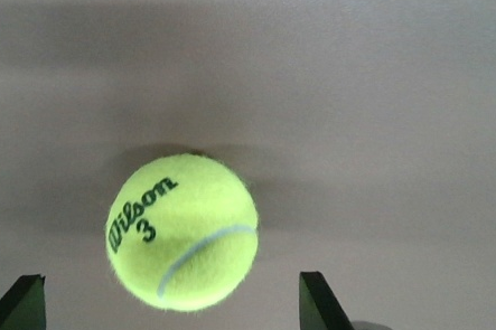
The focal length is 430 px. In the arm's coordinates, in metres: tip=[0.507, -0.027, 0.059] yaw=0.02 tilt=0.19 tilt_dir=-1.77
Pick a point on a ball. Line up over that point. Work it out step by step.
Ball: pixel (184, 231)
Spot straight below the gripper: (173, 274)
Offset right in the image ~ 0.004 m
Offset up in the image ~ 0.017 m
Image right, in the arm's axes = (cos(yaw), sin(yaw)) = (cos(0.02), sin(0.02)) = (1.000, 0.020)
Image up, in the arm's axes = (-sin(yaw), cos(yaw)) = (-0.020, 1.000)
Move = offset right * image right + offset up * image up = 0.004 * (1.000, 0.020) + 0.017 * (-0.020, 1.000) = (0.004, 0.017) m
Target = tip + move = (0.507, -0.027) + (0.004, 0.017) = (0.511, -0.010) m
Distance to move = sqrt(0.004**2 + 0.017**2) = 0.017 m
Lined up already (within 0.02 m)? 0.017 < 0.02, so yes
